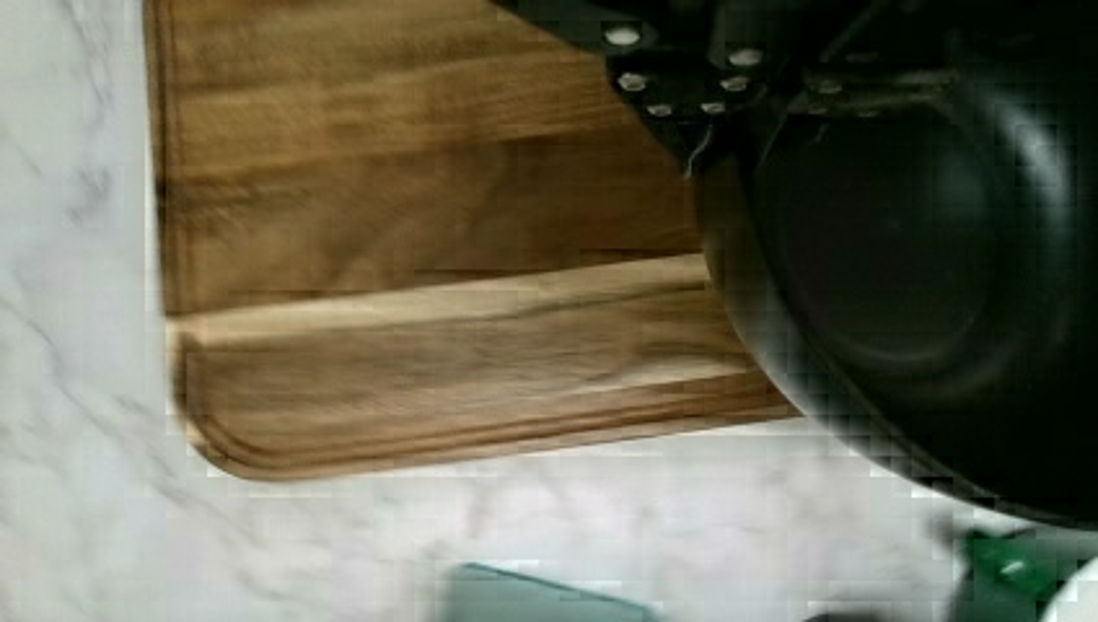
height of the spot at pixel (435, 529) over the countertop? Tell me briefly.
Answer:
It's 0.0 cm up.
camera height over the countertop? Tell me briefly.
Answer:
The camera is at 42.1 cm.
